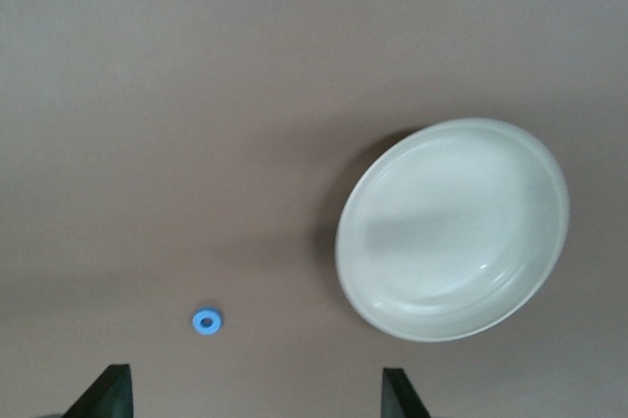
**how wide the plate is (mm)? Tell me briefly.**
Around 202 mm across.

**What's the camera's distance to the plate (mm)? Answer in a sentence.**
I'd say 376 mm.

